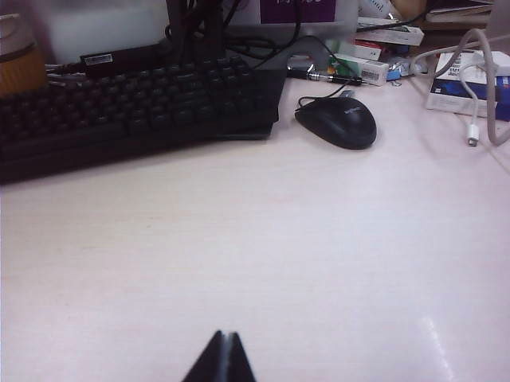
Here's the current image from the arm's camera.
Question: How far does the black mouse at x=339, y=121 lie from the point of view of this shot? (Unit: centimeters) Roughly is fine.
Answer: 39 centimeters.

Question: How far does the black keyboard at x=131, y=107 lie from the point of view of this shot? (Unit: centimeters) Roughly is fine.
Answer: 40 centimeters.

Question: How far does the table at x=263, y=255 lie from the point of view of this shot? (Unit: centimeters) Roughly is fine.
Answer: 28 centimeters.

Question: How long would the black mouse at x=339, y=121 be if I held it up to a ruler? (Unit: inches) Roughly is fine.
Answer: 4 inches.

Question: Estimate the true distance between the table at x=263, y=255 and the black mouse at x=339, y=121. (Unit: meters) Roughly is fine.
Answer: 0.19 meters.

